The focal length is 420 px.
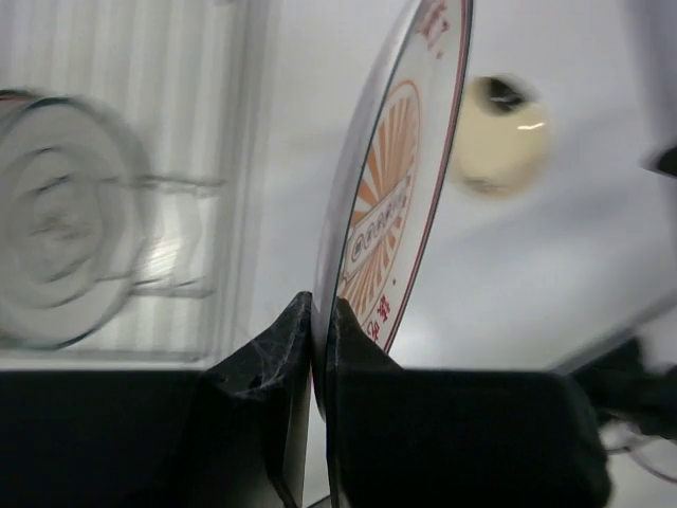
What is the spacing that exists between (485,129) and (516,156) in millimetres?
62

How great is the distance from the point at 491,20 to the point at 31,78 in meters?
0.528

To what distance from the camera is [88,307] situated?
0.382 meters

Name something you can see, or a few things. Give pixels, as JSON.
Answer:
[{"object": "plate", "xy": [402, 180]}]

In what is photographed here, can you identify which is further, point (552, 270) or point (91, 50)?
point (552, 270)

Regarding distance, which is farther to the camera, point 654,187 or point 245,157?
point 654,187

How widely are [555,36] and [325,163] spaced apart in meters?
0.401

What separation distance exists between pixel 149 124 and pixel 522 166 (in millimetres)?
463

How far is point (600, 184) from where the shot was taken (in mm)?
616

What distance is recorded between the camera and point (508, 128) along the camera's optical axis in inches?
21.80

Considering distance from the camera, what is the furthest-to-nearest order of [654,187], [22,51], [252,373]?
[654,187]
[22,51]
[252,373]

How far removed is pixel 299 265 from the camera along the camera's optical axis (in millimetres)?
452

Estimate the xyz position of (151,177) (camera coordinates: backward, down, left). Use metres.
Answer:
(-0.399, -0.078, 0.180)

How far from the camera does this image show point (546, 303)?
585 mm

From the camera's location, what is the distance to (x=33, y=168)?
0.363 meters

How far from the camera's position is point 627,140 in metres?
0.635

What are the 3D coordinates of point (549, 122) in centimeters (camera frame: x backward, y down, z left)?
(-58.0, -19.1, -29.7)

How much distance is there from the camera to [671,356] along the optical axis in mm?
675
